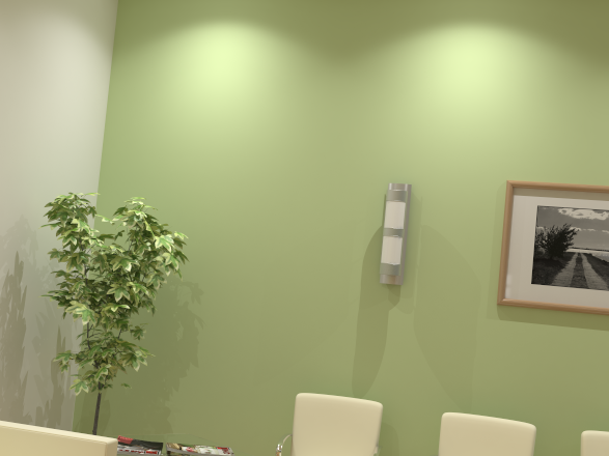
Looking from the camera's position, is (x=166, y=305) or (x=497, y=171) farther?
(x=166, y=305)

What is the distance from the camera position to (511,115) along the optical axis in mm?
5237

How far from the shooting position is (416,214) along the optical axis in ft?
17.5

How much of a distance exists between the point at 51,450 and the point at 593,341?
290 centimetres

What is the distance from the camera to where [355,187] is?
5421mm

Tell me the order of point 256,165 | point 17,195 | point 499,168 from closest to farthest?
1. point 17,195
2. point 499,168
3. point 256,165

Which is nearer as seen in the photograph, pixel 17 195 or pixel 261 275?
pixel 17 195

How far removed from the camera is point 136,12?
5.86 metres

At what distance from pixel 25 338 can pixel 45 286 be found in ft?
1.10

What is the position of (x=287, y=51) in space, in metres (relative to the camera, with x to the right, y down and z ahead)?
(-0.10, -1.07, 5.59)

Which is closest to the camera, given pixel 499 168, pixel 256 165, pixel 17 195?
pixel 17 195

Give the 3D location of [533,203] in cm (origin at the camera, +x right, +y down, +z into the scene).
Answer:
(127, -13, 517)

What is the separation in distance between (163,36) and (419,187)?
1897 millimetres

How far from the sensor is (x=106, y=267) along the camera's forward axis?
499 centimetres

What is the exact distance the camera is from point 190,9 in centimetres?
577

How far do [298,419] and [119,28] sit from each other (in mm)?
2725

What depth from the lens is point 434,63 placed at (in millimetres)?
5373

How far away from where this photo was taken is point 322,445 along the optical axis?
5109 millimetres

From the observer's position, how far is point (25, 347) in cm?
511

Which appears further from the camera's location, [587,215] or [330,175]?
[330,175]

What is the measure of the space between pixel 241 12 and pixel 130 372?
2.33m

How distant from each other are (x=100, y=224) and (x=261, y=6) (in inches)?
66.9

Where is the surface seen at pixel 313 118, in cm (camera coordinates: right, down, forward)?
(5, -65, 552)
